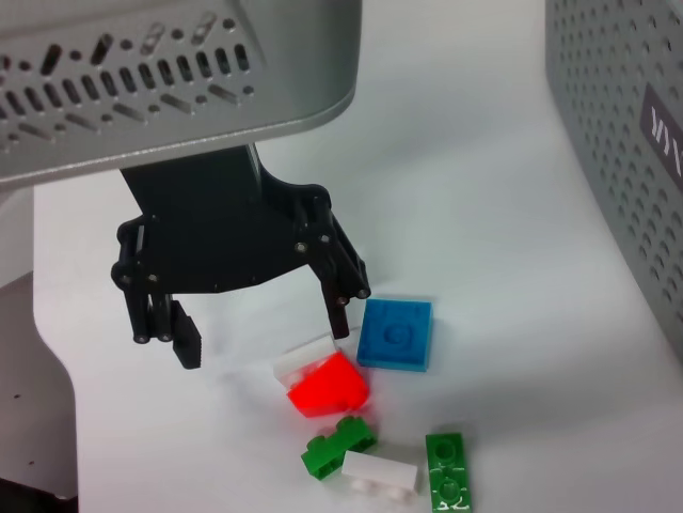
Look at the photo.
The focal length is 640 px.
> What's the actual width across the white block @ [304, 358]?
0.013 m.
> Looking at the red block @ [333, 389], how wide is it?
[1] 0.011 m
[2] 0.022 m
[2] 0.022 m
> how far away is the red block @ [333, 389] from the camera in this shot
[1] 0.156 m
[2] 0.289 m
[2] 0.289 m
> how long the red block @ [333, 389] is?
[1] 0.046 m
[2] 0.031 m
[2] 0.031 m
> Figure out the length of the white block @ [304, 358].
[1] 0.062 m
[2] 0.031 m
[2] 0.031 m
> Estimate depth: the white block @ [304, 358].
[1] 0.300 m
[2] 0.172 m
[1] 0.300 m
